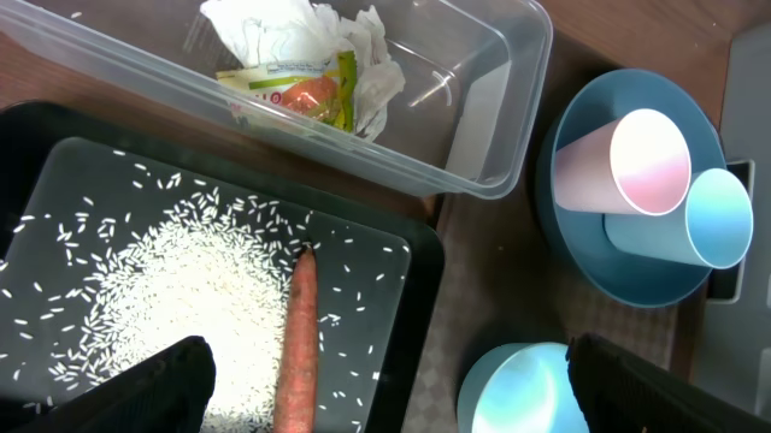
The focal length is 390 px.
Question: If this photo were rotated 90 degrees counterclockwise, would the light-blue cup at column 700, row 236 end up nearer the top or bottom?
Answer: top

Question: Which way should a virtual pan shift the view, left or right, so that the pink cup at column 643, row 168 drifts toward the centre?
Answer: right

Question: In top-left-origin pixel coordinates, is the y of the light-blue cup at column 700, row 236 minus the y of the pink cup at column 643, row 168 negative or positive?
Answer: positive

